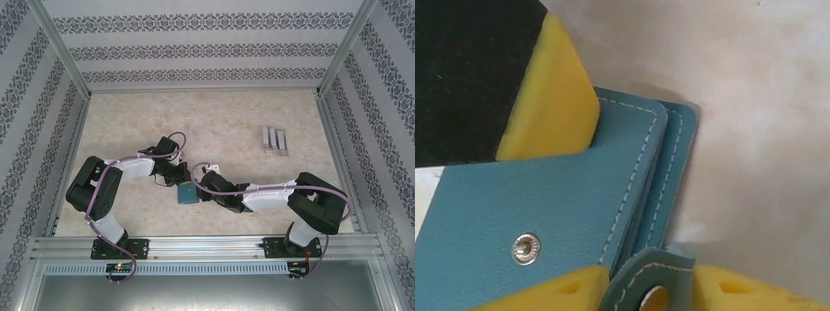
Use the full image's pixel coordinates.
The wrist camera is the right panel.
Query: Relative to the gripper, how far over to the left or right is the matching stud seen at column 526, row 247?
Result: left 1.4 inches
